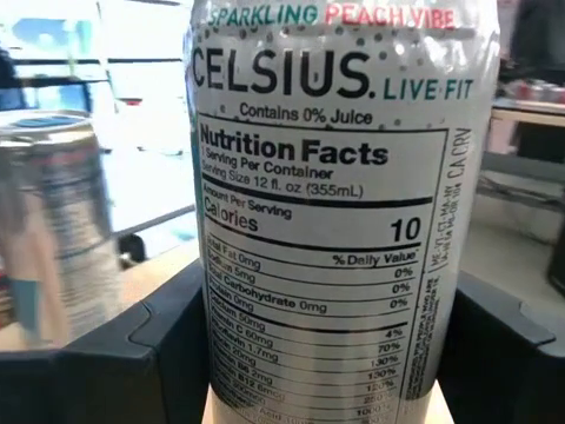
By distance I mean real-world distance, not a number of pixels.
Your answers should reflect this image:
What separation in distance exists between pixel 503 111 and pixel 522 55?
1053mm

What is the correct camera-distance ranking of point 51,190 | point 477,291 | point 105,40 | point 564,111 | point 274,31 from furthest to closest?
point 105,40 → point 564,111 → point 51,190 → point 477,291 → point 274,31

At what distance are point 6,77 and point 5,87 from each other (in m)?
0.091

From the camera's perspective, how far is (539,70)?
2637 millimetres

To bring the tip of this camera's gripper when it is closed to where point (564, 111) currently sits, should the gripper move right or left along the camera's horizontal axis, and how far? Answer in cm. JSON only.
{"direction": "right", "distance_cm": 162.6}

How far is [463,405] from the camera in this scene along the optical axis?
0.081 meters

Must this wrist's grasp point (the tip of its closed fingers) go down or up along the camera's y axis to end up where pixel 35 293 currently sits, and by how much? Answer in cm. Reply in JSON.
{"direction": "down", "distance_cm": 2.1}

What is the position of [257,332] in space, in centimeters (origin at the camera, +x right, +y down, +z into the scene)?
(-0.4, 2.2, 6.9)

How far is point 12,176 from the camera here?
160 mm

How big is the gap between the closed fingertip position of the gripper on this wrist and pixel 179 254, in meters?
0.248

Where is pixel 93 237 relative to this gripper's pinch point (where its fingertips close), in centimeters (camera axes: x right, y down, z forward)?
(-10.6, -0.5, 8.0)

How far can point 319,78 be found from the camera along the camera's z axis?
5.1 cm

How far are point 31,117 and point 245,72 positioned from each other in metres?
0.175

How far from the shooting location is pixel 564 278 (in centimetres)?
194.7

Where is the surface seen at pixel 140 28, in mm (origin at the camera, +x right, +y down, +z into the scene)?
(-1436, -1855, 3854)

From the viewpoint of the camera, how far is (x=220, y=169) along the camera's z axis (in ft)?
0.206

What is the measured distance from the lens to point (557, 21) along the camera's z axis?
9.338 feet

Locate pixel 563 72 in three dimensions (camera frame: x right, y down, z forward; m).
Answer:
(1.933, -0.959, 2.547)

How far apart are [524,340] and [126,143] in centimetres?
438.4

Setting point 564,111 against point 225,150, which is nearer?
point 225,150

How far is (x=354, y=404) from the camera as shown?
7.1 centimetres

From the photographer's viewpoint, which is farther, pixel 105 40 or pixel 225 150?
pixel 105 40

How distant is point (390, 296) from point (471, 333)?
27 mm

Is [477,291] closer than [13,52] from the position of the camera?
Yes

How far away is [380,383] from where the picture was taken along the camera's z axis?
70mm

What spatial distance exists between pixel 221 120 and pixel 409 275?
3.9 cm

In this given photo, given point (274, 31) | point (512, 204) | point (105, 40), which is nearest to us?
point (274, 31)
